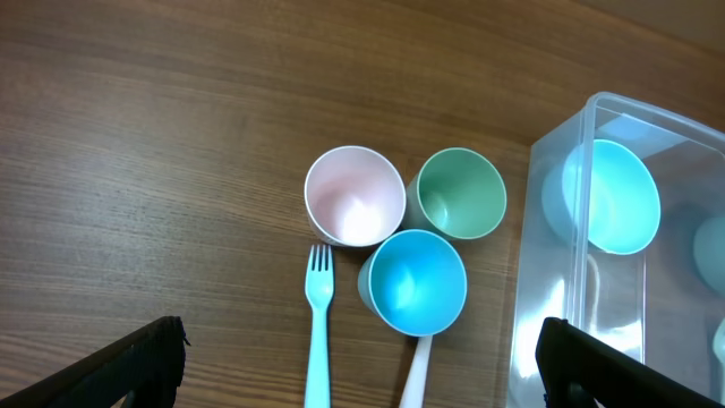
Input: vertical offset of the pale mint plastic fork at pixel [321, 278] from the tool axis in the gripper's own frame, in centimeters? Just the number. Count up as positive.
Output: -13.0
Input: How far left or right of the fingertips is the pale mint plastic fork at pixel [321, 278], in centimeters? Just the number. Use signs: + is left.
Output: 3.7
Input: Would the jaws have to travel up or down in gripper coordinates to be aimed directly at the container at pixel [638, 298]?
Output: down
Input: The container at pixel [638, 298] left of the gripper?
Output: No
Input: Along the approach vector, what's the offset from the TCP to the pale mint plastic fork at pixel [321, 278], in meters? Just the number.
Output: 0.195
